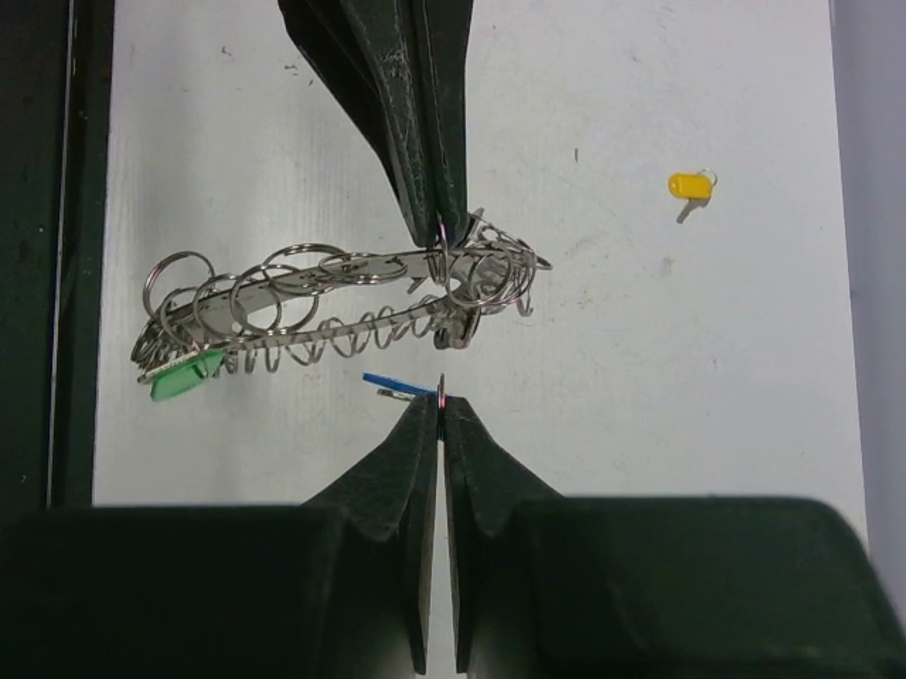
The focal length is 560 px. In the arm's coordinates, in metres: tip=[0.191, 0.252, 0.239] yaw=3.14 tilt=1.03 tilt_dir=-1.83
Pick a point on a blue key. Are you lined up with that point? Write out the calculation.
Blue key: at (394, 382)
Where the gripper would land if it went straight down: (302, 401)
Offset right in the picture ≈ 0.064 m
Offset up in the picture ≈ 0.014 m
Picture right, in the arm's axes = (cos(yaw), sin(yaw)) = (cos(3.14), sin(3.14)) = (-1.000, 0.002)
Picture up, in the arm's axes = (-sin(yaw), cos(yaw)) = (-0.002, -1.000)
Move = offset right × picture right + offset up × picture up = 0.064 × (-1.000, 0.002) + 0.014 × (-0.002, -1.000) = (-0.064, -0.014) m
Target = tip + move = (0.191, 0.252) + (-0.064, -0.014) = (0.127, 0.238) m
Length of the move = √((-0.064)² + (-0.014)²) = 0.066 m
Lined up (within 0.02 m)? 0.066 ≥ 0.02, so no
